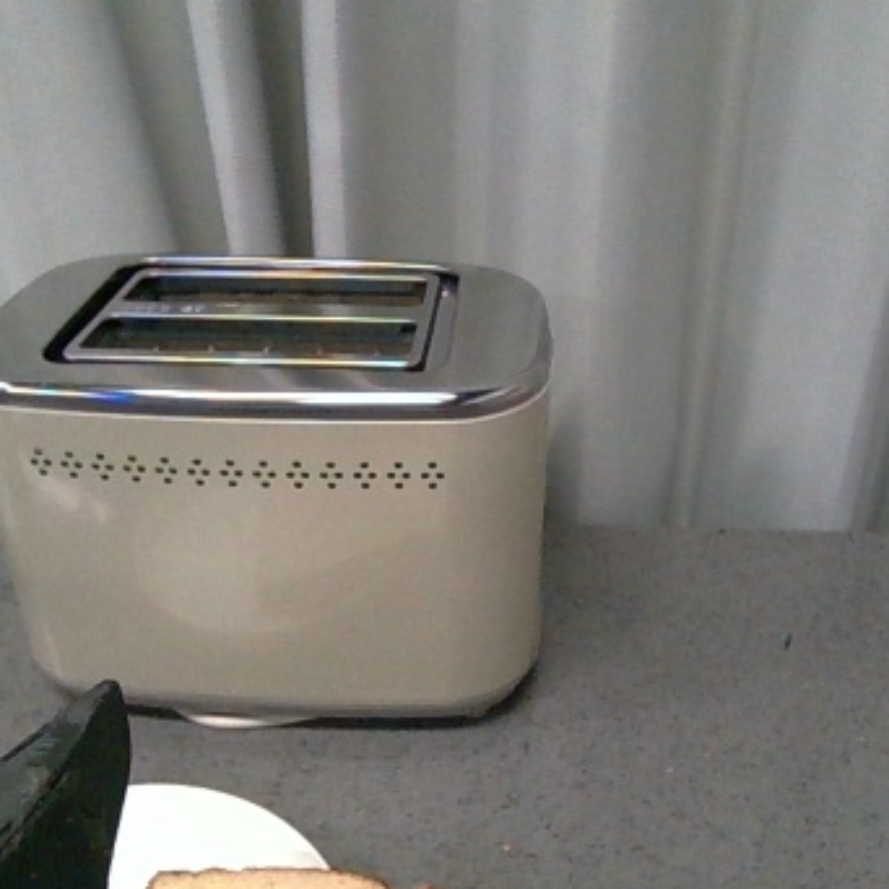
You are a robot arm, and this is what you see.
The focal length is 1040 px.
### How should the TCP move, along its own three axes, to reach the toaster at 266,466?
8.1 centimeters left, 13.2 centimeters down and 28.1 centimeters forward.

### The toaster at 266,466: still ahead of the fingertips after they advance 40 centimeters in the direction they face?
No.

